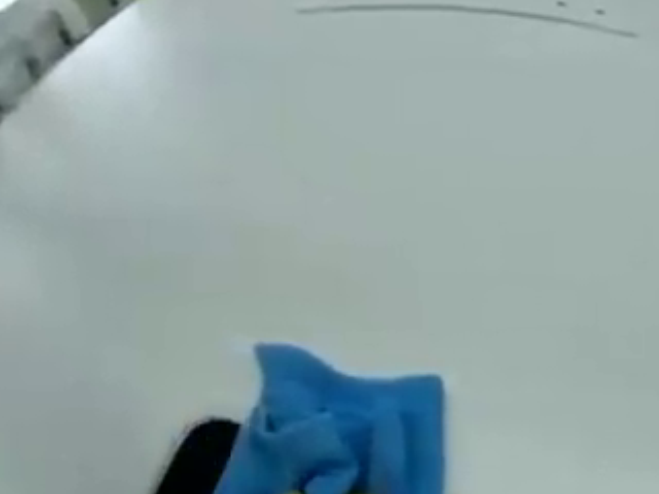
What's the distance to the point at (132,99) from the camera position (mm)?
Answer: 355 mm
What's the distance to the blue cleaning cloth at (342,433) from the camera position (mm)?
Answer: 110 mm
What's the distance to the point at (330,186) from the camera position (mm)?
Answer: 216 mm
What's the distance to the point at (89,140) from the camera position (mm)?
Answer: 333 mm
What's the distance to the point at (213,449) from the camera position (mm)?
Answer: 143 mm
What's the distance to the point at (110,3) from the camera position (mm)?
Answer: 3580 mm
